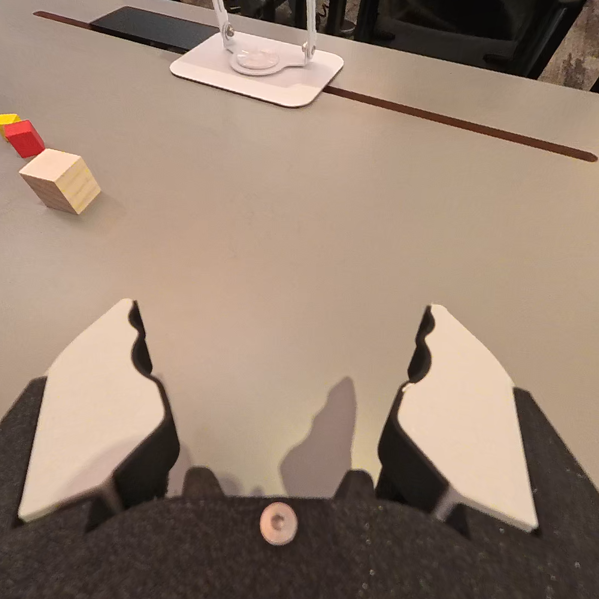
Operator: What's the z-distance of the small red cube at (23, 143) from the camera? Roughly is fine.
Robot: approx. 321 millimetres
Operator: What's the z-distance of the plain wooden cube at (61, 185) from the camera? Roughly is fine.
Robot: approx. 265 millimetres
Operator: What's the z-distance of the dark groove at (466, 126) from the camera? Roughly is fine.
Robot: approx. 407 millimetres
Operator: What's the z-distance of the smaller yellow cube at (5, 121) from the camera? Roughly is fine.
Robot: approx. 331 millimetres
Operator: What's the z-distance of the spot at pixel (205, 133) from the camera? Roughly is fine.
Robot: approx. 374 millimetres
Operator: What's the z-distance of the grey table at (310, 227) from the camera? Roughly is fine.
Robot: approx. 299 millimetres
